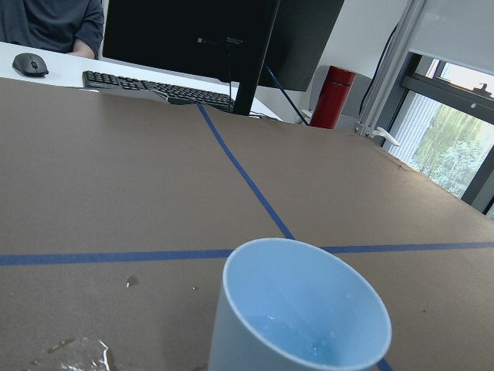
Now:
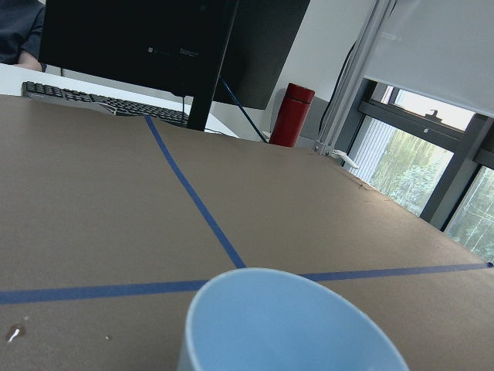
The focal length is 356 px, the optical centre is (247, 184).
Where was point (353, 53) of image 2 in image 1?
[395, 34]
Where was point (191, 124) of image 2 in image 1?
[237, 109]
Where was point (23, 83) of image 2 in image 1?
[83, 73]
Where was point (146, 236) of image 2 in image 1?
[212, 213]
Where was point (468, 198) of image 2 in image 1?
out of view
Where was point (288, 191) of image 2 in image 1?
[329, 172]
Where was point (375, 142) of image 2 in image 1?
[418, 118]
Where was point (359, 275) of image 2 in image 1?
[394, 248]
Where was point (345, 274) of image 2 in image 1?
[381, 247]
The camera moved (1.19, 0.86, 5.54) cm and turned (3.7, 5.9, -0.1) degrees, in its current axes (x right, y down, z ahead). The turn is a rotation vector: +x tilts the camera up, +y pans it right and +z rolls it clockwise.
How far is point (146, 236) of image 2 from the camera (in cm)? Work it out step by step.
Match in image 1: (212, 213)
Lens distortion: small
With the camera's turn undone = (212, 213) rotated by (-3.7, -5.9, 0.1) degrees = (174, 237)
Parallax in x = 174 - 146 = 28 px
Pixels from centre = 174 - 247 = -73 px
Depth = (focal length × move right - pixels from centre × move ahead) / parallax = (356 × 1.19 - (-73) × 5.54) / 28 = (423.64 - (-404.42)) / 28 = 828.06 / 28 = 29.6 cm
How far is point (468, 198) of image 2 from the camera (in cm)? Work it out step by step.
Match in image 1: out of view, so can't triangulate
Depth by eye ≈ 189.0 cm
